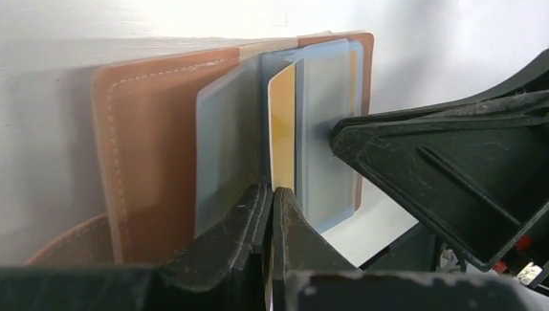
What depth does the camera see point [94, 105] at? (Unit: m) 0.121 meters
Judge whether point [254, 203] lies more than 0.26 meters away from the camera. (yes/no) no
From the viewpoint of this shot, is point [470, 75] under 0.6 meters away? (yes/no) yes
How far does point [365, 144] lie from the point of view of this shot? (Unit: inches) 6.9 inches
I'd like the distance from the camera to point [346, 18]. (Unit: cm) 20.2 centimeters
